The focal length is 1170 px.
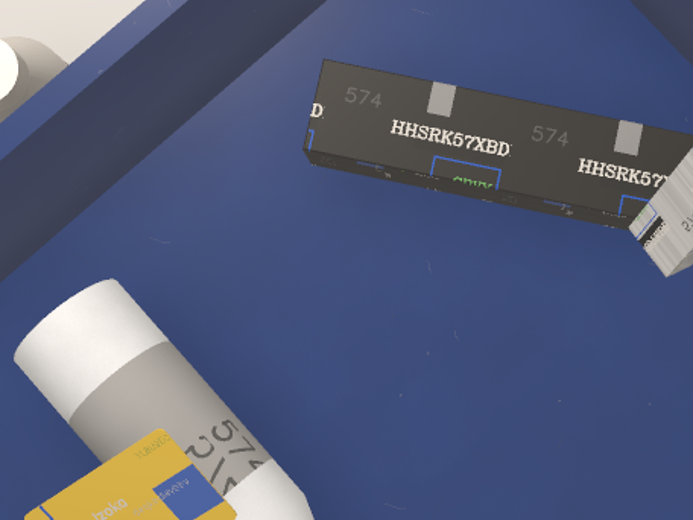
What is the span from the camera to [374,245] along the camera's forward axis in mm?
601

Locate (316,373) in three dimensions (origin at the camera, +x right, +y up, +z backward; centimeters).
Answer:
(-1.5, -5.7, -59.5)

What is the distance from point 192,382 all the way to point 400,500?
12.0 cm

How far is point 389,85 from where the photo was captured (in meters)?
0.57

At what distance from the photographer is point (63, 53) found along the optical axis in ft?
2.07

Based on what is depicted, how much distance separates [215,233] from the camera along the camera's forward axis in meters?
0.61

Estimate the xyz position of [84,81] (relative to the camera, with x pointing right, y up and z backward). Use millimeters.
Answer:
(-109, 74, -502)

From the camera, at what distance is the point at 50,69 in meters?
0.54

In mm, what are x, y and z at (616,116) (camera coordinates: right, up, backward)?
(139, 74, -597)

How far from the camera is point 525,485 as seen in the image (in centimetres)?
57.9

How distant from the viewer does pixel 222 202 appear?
2.002 ft

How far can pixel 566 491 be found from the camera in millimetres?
577

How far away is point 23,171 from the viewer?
20.67 inches
